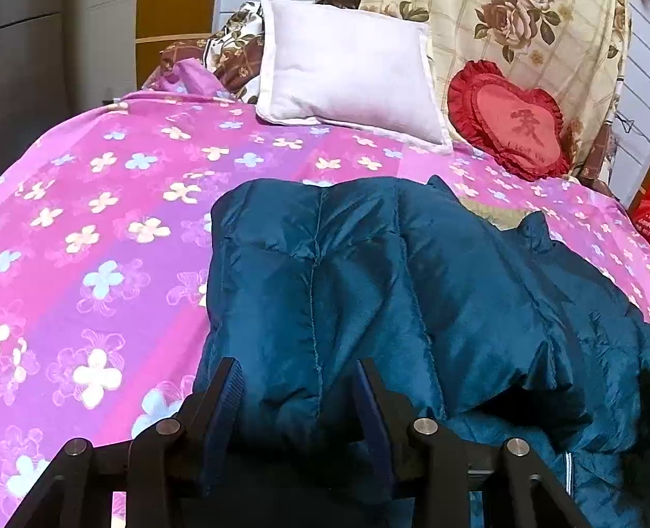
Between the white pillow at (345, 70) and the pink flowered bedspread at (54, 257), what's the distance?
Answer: 22.7 in
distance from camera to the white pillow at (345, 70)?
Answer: 21.5 in
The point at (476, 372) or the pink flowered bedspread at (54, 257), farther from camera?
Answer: the pink flowered bedspread at (54, 257)
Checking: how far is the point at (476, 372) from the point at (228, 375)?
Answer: 3.8 in
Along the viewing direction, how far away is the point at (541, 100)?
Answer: 29.6 in
